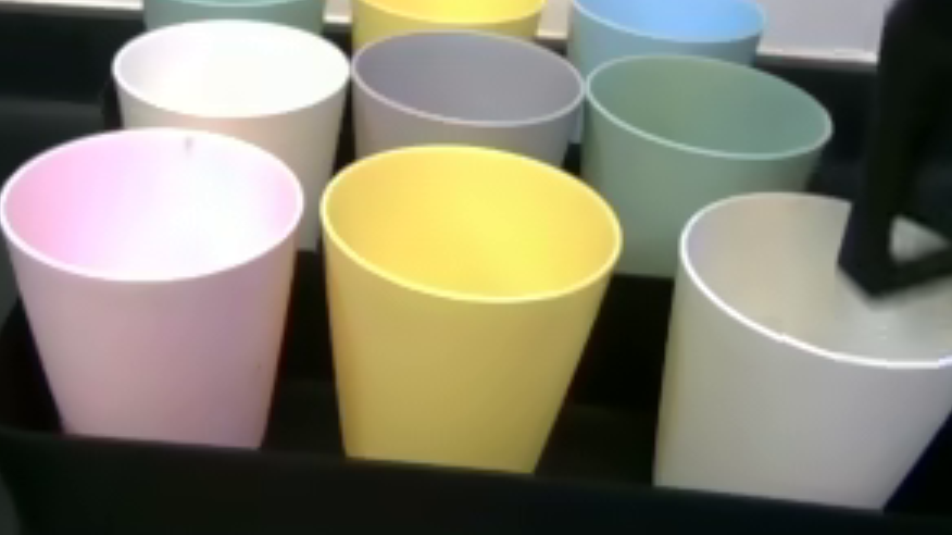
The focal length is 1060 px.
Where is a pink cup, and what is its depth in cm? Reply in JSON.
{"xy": [154, 285], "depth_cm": 24.0}
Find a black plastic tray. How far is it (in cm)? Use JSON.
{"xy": [304, 510], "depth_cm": 27.1}
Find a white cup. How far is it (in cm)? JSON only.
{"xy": [229, 83], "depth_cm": 36.4}
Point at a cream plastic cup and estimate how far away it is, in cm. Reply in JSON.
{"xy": [806, 357], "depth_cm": 23.7}
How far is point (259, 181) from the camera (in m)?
0.28
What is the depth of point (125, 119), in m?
0.34
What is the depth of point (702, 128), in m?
0.37
